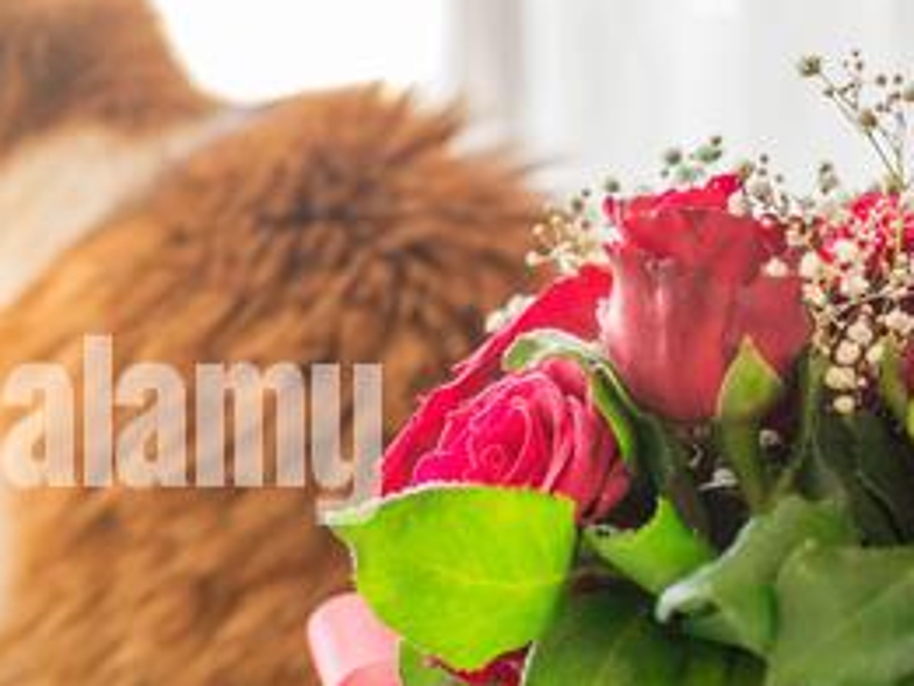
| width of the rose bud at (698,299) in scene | 0.042 metres. |
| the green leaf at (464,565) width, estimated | 0.038 metres. |
